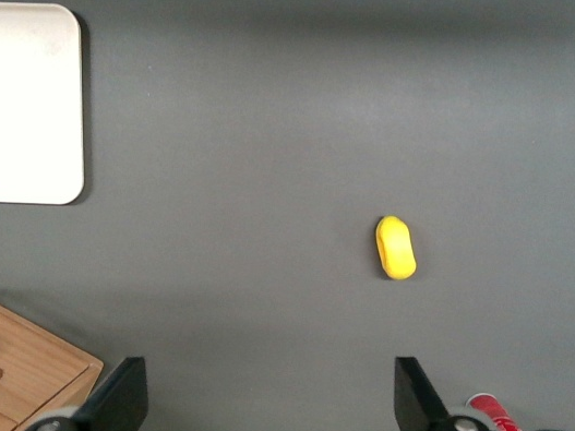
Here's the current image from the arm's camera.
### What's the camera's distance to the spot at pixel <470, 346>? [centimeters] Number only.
60.1

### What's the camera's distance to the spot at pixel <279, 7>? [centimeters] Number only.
55.4

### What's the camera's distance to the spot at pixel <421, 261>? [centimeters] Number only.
58.0

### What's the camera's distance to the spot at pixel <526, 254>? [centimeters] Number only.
57.7

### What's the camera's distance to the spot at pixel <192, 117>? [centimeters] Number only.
57.0

